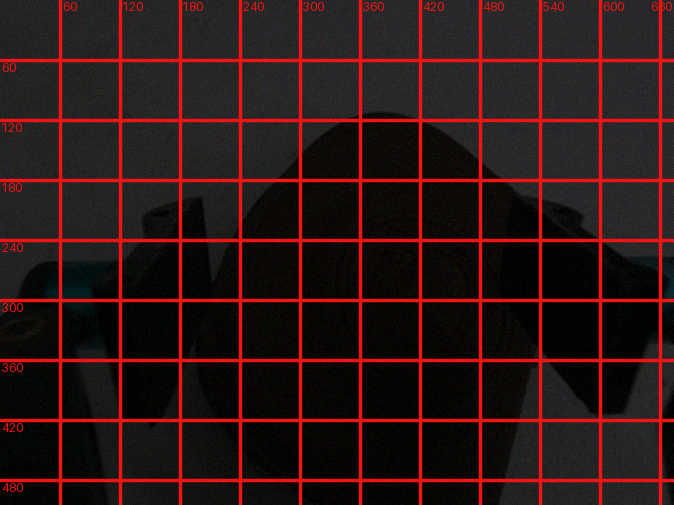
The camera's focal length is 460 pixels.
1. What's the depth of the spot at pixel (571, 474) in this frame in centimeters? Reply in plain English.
From the lens, the spot at pixel (571, 474) is about 13.7 cm away.
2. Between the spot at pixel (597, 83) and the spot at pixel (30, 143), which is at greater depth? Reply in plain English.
Comparing the spot at pixel (30, 143) and the spot at pixel (597, 83), the more distant object is the spot at pixel (597, 83).
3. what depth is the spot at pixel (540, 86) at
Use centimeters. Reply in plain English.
Looking through the camera, the spot at pixel (540, 86) is about 21.3 cm away.
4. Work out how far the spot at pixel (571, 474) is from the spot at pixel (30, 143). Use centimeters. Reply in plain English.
The real-world distance between the spot at pixel (571, 474) and the spot at pixel (30, 143) is approximately 20.0 cm.
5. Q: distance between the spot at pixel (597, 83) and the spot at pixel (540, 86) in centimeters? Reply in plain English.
A straight line from the spot at pixel (597, 83) to the spot at pixel (540, 86) would be 3.3 cm long.
